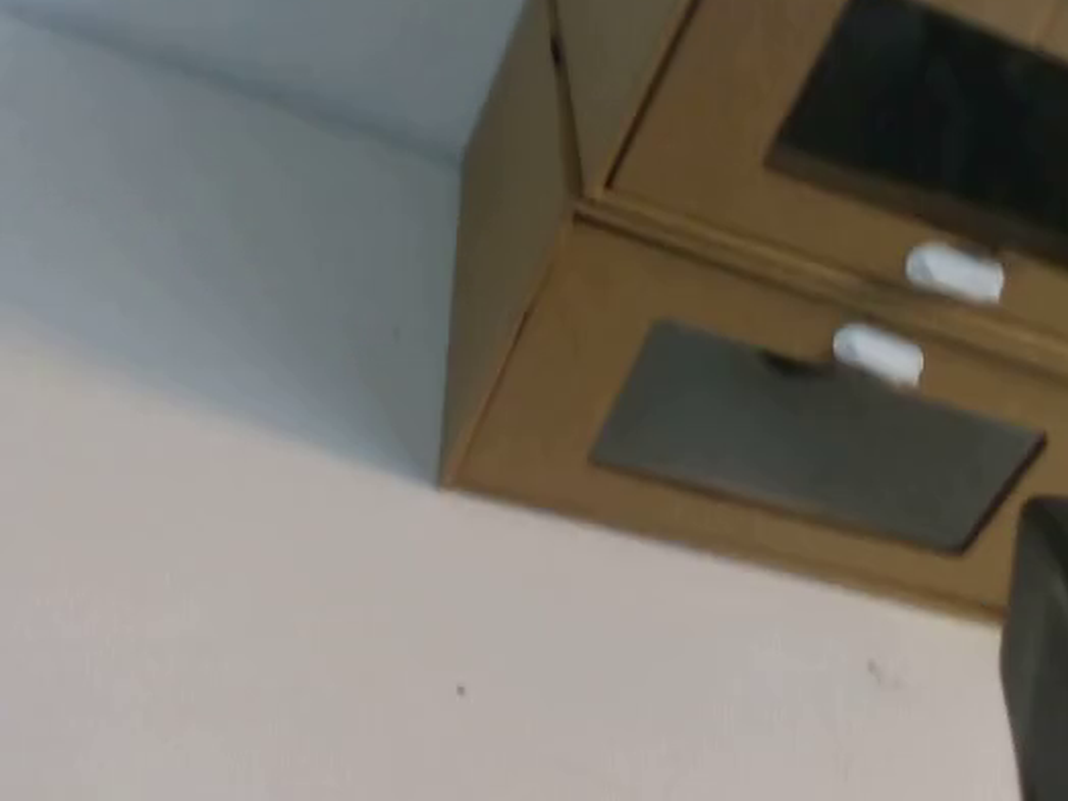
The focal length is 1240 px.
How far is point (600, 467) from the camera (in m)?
0.506
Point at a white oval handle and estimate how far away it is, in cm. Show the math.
Pixel: (940, 270)
Edges: (908, 259), (1004, 285)
Span in pixels = √((1004 - 908)² + (285 - 259)²) = 99 px
Real span ≈ 3.9 cm
Distance = focal length × real span / span in pixels = 1240 × 3.9 / 99 = 48.8 cm
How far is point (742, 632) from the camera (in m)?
0.479
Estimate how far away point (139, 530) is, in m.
0.409
